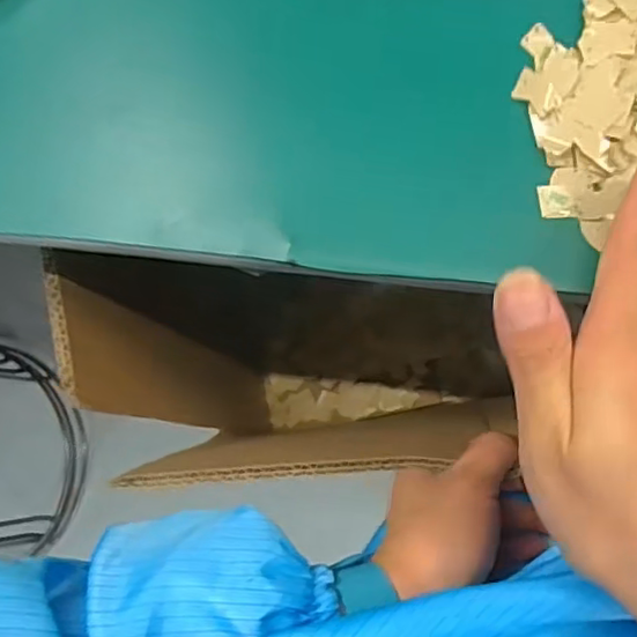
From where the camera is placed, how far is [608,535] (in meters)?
0.186

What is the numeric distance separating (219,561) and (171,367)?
0.228 meters

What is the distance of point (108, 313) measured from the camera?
16.29 inches

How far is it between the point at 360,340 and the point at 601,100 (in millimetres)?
385

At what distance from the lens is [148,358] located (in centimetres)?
44.5

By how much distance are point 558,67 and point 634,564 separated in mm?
185

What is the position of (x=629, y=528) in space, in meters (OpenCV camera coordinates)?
(0.091, 0.062, 0.182)

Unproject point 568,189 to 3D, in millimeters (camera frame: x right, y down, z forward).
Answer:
(97, -49, 258)

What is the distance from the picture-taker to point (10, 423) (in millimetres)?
1161

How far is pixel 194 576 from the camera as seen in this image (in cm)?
25.2

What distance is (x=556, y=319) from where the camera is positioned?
7.82 inches

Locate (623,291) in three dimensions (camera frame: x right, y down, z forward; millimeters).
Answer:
(95, -8, 203)

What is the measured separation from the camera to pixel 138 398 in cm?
41.1

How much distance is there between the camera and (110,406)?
0.382 m

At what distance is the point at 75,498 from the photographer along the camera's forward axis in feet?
3.471

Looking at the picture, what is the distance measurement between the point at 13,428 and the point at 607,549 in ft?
3.690
